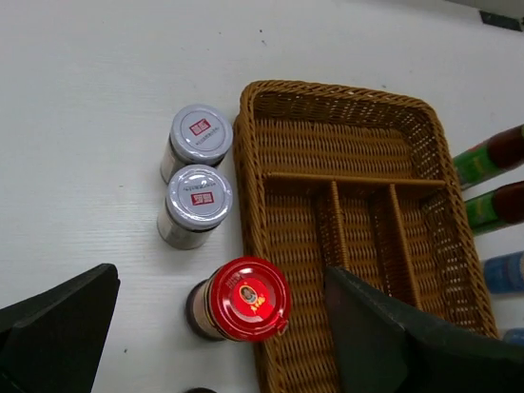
Could you tell me the width of the grey-lidded jar @ (198, 204) (inches)? Just the number.
2.2
Quick one: depth of the wicker tray (inches)? Just the number.
17.9
Distance from the dark green yellow-capped bottle @ (517, 145) to the wicker tray @ (348, 185) (inches)? Just the number.
8.8
I'd like the distance from the camera to the dark green yellow-capped bottle @ (517, 145). Measure in inches. Just the number.
18.3
